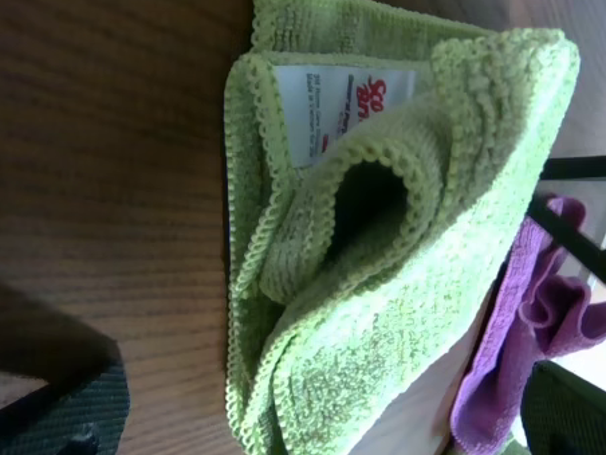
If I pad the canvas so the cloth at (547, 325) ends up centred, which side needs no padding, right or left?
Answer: left
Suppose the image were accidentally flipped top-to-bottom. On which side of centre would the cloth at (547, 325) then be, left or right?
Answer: right
